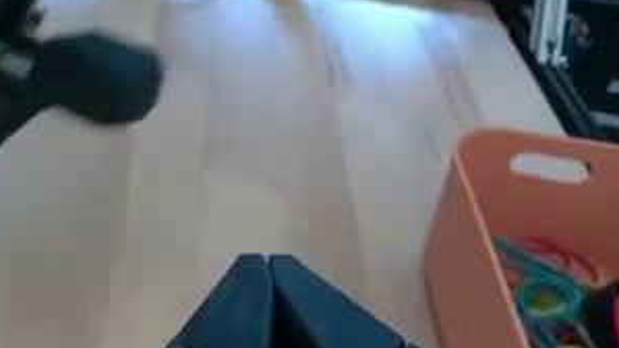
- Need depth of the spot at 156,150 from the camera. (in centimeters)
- 41.5 cm
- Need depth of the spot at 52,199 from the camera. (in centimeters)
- 36.1 cm
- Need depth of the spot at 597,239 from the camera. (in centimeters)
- 42.9 cm
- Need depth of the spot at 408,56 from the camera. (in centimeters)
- 58.8 cm
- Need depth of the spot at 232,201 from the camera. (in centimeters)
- 40.1 cm
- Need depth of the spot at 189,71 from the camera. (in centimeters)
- 48.8 cm
